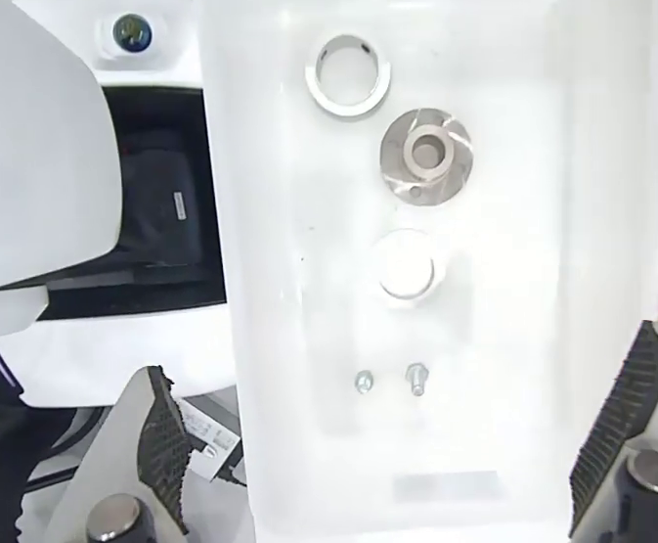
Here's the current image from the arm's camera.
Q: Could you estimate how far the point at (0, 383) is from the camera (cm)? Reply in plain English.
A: The camera is 80.1 centimeters from the point at (0, 383).
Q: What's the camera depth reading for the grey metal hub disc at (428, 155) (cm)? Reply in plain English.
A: I'd say 27.3 centimeters.
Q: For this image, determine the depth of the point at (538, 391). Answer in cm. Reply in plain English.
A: 29.2 centimeters, roughly.
